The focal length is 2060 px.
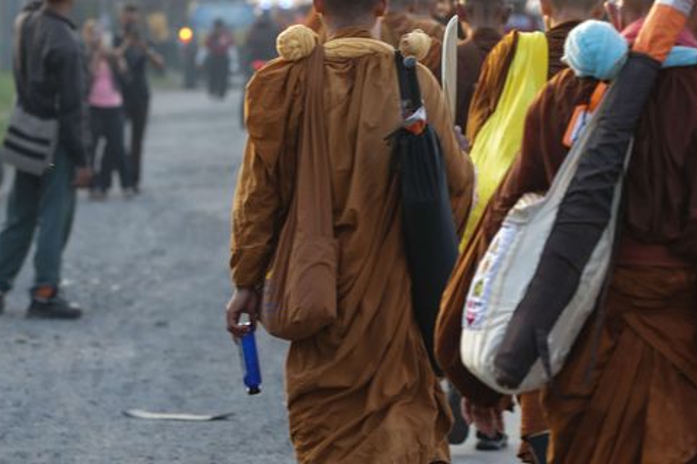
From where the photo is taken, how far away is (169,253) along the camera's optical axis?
14553 millimetres

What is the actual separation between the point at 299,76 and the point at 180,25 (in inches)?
2283

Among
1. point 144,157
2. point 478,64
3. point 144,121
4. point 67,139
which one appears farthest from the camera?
point 144,157

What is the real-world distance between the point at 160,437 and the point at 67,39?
3.25 meters

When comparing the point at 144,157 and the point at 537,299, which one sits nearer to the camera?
the point at 537,299

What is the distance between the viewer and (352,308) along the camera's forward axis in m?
5.58

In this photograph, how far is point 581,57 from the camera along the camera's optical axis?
4.11 meters

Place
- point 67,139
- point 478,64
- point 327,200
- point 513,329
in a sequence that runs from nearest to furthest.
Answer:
point 513,329, point 327,200, point 478,64, point 67,139

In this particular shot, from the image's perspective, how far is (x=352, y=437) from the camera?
5.57m

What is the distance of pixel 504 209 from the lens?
14.1 ft

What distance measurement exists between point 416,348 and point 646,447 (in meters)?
1.65

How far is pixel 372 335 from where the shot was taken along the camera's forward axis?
5.61m

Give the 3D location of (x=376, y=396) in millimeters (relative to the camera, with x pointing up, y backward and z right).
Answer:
(-445, -5567, 76)

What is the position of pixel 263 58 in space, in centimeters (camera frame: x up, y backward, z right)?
(263, -3132, -129)

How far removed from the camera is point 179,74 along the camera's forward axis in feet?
200

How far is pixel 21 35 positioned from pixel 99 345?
1.74m

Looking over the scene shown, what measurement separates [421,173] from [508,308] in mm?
1586

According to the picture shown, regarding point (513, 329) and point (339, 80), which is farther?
point (339, 80)

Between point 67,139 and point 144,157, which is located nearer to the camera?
point 67,139

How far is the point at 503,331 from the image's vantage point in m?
3.98

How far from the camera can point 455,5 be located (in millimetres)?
8945

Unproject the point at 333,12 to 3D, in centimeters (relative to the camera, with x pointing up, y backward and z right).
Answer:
(61, -573, -4)

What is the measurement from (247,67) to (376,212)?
2839 cm
